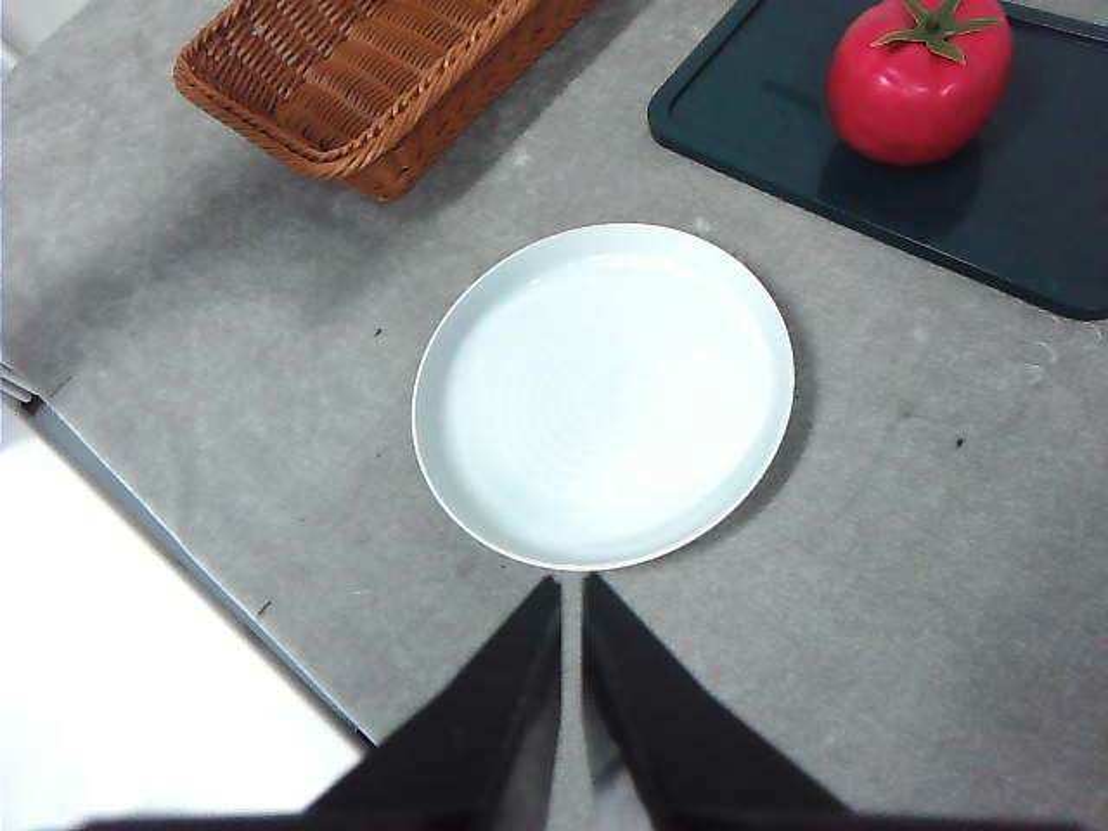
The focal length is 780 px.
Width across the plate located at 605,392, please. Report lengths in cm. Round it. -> 19
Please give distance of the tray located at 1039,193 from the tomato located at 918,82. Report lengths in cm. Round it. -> 8
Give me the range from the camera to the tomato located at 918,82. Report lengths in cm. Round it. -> 35
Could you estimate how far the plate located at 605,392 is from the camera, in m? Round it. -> 0.39
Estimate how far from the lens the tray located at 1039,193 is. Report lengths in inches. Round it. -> 15
